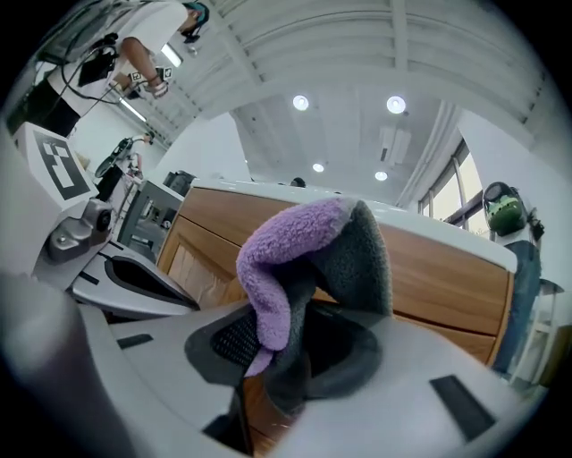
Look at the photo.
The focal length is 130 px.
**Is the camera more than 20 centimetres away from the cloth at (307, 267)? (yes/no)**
no

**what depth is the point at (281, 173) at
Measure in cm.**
623 centimetres

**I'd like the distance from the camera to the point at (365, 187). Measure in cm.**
517 centimetres

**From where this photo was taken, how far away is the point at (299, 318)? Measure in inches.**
3 inches

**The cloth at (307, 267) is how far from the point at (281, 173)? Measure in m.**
6.80 metres

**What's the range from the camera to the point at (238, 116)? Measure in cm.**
435 centimetres

